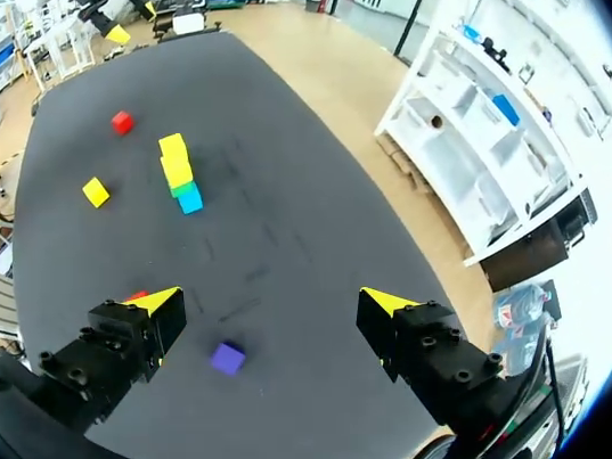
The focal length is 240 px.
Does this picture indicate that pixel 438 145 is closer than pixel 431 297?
No

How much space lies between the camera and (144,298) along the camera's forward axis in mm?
81

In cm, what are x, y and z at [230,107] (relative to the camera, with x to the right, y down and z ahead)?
(-14.7, -24.3, 42.0)

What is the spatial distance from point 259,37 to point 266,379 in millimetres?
2746

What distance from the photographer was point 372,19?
2436mm

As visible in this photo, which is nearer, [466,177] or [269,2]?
[466,177]

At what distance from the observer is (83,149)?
0.299 meters

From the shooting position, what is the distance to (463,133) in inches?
39.84

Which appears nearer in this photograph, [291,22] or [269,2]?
[291,22]

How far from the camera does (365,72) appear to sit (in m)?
1.994

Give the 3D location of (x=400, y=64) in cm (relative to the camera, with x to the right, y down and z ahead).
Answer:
(127.0, -203.4, 235.3)

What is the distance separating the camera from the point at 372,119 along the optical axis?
1.667 m

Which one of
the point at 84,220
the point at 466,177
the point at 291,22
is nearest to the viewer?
the point at 84,220

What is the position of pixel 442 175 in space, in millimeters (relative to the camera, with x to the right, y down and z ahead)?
(889, -320, 1346)

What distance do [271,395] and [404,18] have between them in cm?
381.8

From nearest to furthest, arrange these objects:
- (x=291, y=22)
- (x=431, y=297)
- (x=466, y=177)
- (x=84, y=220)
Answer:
(x=84, y=220) < (x=431, y=297) < (x=466, y=177) < (x=291, y=22)

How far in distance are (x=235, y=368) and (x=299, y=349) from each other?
87mm

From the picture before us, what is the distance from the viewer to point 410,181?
58.57 inches

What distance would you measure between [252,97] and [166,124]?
18.9cm

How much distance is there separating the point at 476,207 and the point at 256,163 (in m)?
1.362

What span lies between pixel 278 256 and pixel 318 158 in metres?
0.193

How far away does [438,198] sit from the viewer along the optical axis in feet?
4.905

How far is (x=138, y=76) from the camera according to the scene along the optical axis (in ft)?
1.331
